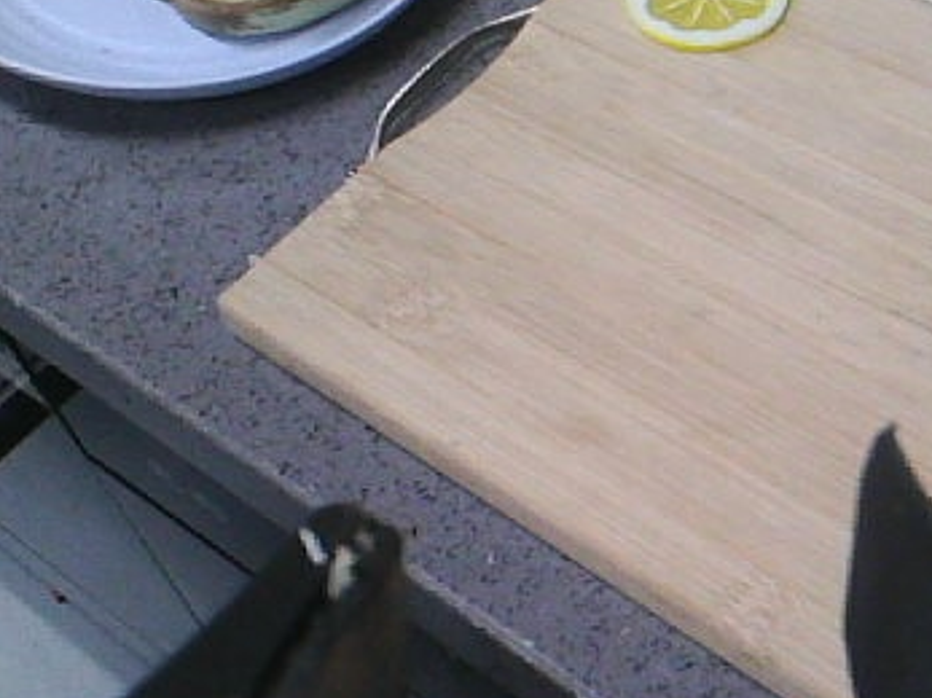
Q1. If I wanted my jaws lined up with the wooden cutting board near (643, 288), how far would I slide sideways? Measure in metres.
A1. right 0.011 m

Q2. What distance along the pointing axis separates the jaws from the wooden cutting board near (643, 288)?
(a) 0.386 m
(b) 0.266 m
A2. b

